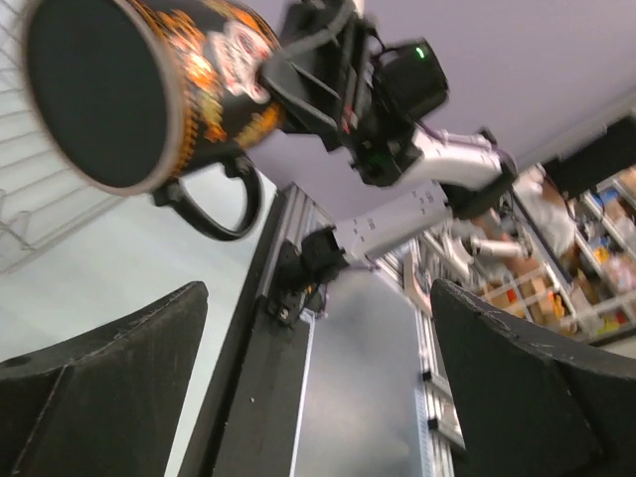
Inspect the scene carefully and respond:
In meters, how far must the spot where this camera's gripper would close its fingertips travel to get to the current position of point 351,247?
0.510

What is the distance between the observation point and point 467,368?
111 millimetres

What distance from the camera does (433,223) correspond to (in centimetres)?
63.7

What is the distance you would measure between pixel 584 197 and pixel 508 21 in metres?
0.559

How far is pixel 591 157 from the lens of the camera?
0.900 m

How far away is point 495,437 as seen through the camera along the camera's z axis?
9.4cm

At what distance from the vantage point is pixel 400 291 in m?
1.129

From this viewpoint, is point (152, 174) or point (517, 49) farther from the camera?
point (517, 49)

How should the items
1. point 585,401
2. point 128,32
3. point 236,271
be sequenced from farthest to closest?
point 236,271 > point 128,32 > point 585,401

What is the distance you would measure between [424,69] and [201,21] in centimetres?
22.2

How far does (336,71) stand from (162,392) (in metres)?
0.256

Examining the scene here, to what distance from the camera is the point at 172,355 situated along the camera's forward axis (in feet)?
0.378

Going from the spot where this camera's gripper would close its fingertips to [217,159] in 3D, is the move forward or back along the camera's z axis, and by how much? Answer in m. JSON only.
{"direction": "forward", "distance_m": 0.103}

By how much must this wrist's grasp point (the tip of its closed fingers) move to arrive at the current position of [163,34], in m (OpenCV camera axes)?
(-0.073, -0.116, 0.033)

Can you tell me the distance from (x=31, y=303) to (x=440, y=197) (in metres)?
0.561

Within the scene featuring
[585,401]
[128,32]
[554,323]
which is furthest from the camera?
[554,323]

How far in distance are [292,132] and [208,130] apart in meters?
0.105

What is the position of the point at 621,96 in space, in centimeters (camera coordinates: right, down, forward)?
(60.1, -28.9, 76.9)

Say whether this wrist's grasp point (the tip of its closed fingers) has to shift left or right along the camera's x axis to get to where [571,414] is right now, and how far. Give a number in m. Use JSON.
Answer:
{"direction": "right", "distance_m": 0.044}

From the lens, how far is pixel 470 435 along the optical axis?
0.109 meters

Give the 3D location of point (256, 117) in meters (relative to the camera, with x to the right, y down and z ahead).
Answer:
(-0.042, -0.081, 0.252)

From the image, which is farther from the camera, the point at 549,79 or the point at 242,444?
the point at 549,79

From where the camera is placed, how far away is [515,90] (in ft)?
2.537

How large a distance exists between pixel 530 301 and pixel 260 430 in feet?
12.499

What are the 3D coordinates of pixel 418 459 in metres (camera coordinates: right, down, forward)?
(0.199, 0.444, 0.785)

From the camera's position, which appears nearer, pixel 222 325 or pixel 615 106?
pixel 222 325

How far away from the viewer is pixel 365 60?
1.013 ft
